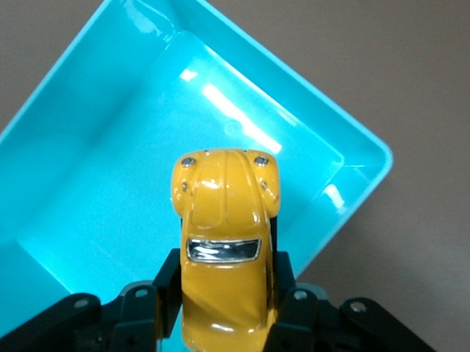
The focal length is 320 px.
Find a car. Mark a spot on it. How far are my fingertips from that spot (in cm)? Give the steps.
Where the fingertips would meet: at (229, 279), depth: about 16.4 cm
Car: at (222, 245), depth: about 12.9 cm
Forward = object depth - fingertip depth = 12.9 - 16.4 = -3.5 cm
Right of the fingertips: about 0.0 cm
Down from the fingertips: about -2.7 cm
Straight-line distance = sqrt(forward^2 + right^2 + down^2) = sqrt((-3.5)^2 + 0.0^2 + (-2.7)^2) = 4.4 cm
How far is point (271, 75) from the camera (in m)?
0.269
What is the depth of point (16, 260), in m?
0.333
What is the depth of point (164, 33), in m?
0.322
